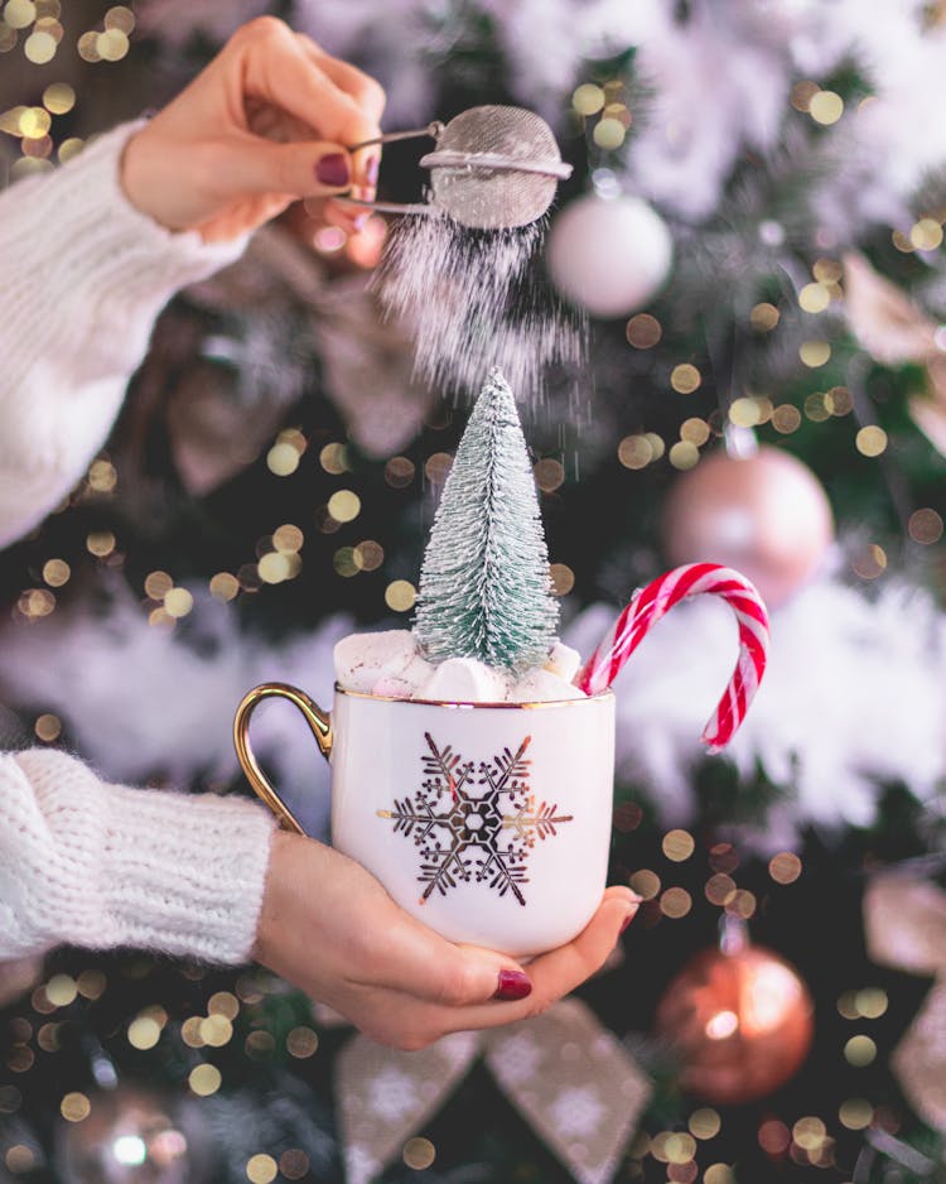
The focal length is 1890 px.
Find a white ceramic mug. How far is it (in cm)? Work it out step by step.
Location: (464, 808)
Opposite edges: (237, 717), (604, 861)
Size in pixels = √((604 - 237)² + (861 - 717)²) = 394 px
Physical size ≈ 11.7 cm
Distance = focal length · physical size / size in pixels = 1890 · 11.7 / 394 = 56.1 cm
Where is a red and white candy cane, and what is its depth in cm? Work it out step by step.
Location: (666, 601)
Opposite edges: (608, 631), (767, 646)
Size in pixels = √((767 - 608)² + (646 - 631)²) = 160 px
Physical size ≈ 5.2 cm
Distance = focal length · physical size / size in pixels = 1890 · 5.2 / 160 = 61.4 cm
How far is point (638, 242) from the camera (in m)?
0.79
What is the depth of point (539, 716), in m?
0.55
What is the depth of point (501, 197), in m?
0.59
